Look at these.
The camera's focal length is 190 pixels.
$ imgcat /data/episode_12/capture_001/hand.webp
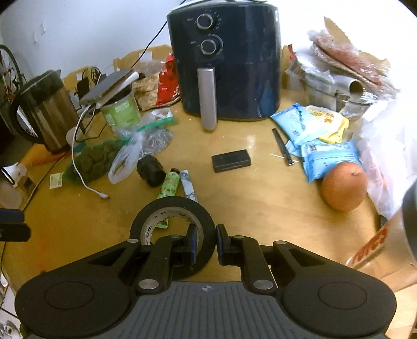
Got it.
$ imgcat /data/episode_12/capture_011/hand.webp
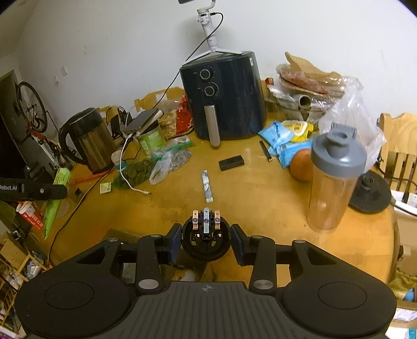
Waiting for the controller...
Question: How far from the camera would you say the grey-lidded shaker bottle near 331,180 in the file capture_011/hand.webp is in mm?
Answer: 241 mm

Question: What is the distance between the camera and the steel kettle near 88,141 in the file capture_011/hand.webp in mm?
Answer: 660 mm

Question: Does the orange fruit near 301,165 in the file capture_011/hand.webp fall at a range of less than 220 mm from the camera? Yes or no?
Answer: no

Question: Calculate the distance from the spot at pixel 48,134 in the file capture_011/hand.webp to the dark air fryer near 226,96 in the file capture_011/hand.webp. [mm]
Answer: 2117 mm

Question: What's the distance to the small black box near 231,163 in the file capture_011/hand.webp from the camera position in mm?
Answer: 540 mm

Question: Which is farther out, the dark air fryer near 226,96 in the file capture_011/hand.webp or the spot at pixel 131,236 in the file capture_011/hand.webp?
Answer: the dark air fryer near 226,96 in the file capture_011/hand.webp

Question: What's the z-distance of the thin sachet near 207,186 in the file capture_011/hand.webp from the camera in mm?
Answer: 494 mm

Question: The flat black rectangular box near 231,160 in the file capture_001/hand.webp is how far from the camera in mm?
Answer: 350 mm

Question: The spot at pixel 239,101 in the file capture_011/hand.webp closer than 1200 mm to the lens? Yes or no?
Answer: yes

